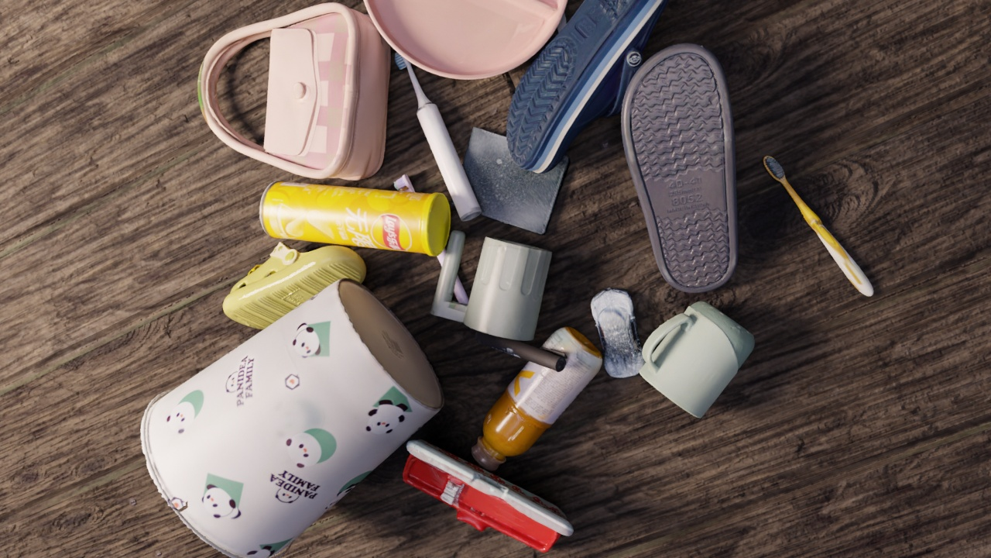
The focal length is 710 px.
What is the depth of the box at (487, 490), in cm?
81.3
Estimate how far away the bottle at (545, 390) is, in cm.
82.2
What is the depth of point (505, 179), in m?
0.82
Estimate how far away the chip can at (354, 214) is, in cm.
82.1
